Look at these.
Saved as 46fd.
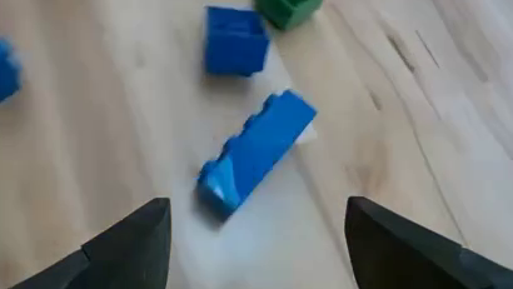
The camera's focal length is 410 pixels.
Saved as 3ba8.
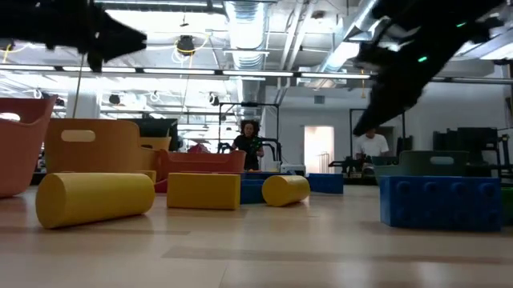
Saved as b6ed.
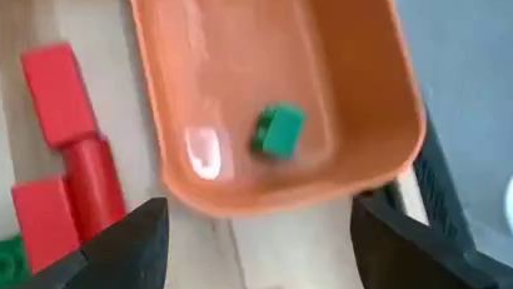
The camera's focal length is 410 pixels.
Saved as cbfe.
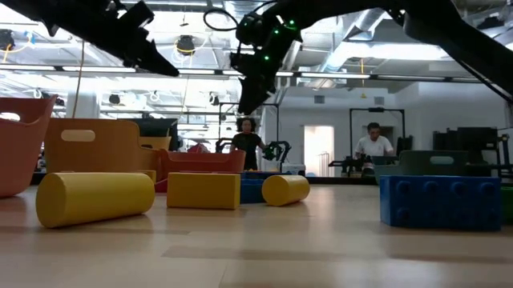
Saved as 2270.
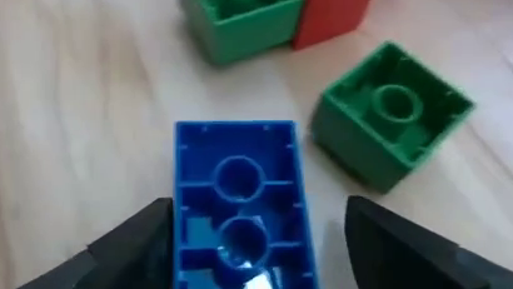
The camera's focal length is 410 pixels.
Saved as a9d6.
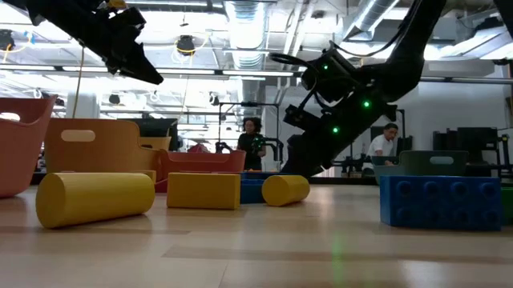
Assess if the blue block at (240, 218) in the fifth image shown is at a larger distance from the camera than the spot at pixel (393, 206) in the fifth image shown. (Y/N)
N.
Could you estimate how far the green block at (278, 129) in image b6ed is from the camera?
25.8 centimetres.
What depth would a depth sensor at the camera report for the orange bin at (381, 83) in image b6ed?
25.0 centimetres.
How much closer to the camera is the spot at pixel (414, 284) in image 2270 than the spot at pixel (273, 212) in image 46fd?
13.6 centimetres.
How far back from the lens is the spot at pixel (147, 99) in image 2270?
13.5 centimetres.
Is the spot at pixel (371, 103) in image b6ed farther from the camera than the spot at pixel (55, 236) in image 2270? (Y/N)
Y.
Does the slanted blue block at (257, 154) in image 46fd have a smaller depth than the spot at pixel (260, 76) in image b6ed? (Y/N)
Y.
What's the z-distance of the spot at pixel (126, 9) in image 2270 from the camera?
15.4 centimetres.
